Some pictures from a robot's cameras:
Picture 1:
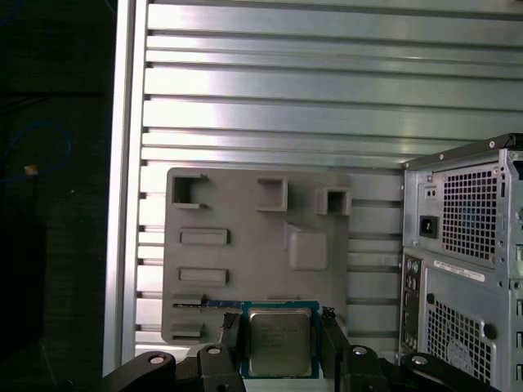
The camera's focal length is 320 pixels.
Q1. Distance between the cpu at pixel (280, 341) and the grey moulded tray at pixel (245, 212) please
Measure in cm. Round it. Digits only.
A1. 24

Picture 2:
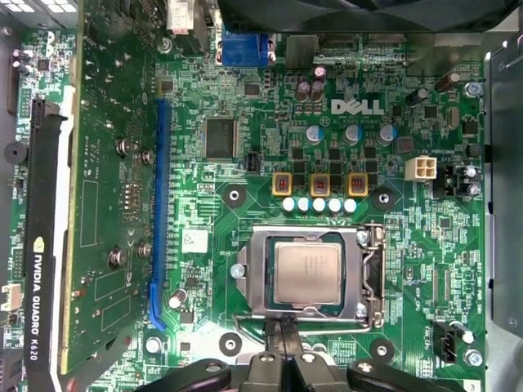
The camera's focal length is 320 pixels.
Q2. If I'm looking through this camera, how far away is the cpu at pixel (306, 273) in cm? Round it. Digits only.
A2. 16

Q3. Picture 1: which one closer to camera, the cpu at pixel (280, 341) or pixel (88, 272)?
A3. cpu at pixel (280, 341)

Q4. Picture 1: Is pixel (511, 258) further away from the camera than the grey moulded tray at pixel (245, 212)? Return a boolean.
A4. False

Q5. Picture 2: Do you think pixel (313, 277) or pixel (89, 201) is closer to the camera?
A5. pixel (89, 201)

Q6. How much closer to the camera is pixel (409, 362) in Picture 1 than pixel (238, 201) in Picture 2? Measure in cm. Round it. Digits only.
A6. 6

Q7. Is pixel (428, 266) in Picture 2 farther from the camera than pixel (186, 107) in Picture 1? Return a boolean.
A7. False

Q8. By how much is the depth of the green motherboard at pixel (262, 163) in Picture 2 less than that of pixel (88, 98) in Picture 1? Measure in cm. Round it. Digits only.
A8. 106

